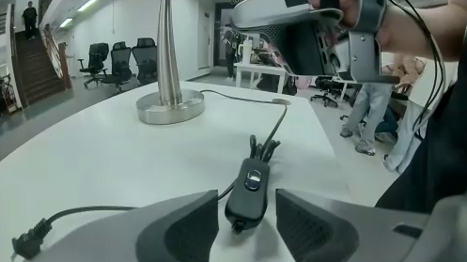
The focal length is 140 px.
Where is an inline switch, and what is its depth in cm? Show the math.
Position in the image: (249, 192)
Edges: (233, 190), (266, 203)
Apparent size = √((266 − 233)² + (203 − 190)²) = 35 px
Real size ≈ 2.6 cm
Distance = focal length × real size / apparent size = 140 × 2.6 / 35 = 10.4 cm
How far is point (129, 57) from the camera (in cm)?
221.1
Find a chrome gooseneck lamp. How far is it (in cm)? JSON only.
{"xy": [166, 26], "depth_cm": 21.4}
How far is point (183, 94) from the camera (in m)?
0.315
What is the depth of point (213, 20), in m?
4.035
